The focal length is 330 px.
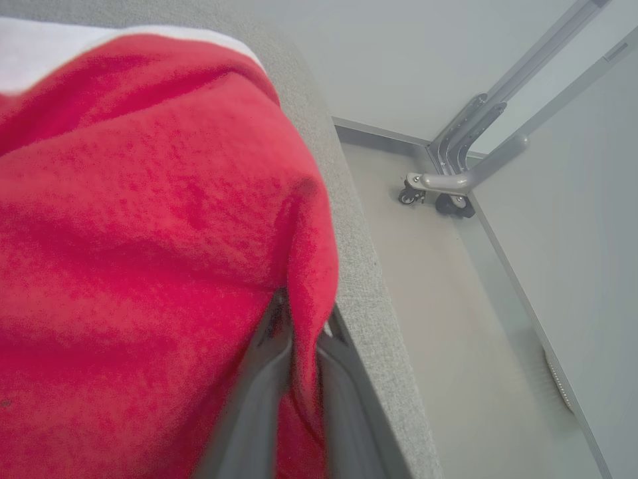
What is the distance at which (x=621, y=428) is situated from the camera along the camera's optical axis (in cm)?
49.2

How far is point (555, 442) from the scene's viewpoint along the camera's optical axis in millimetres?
640

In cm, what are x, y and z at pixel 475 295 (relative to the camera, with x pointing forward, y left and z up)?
(80.6, -37.6, -13.5)

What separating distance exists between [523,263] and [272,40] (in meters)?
0.638

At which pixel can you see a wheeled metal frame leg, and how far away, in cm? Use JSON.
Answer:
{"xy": [456, 179], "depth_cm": 82.2}

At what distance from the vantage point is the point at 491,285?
2.807 feet

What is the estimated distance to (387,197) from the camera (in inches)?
33.51

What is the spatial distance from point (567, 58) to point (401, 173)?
1.371 feet

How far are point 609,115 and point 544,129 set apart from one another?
4.39 inches

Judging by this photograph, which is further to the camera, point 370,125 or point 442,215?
point 442,215

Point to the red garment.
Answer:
(91, 252)

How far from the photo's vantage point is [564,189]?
63.3cm

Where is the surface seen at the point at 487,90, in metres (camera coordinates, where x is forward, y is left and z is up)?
(0.795, -0.383, 0.338)

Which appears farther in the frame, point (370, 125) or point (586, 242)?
point (370, 125)

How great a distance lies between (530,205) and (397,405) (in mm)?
679

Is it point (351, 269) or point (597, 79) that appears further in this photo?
point (597, 79)

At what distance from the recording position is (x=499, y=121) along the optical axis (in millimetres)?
886

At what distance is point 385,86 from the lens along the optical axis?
2.393ft

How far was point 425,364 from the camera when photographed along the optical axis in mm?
621
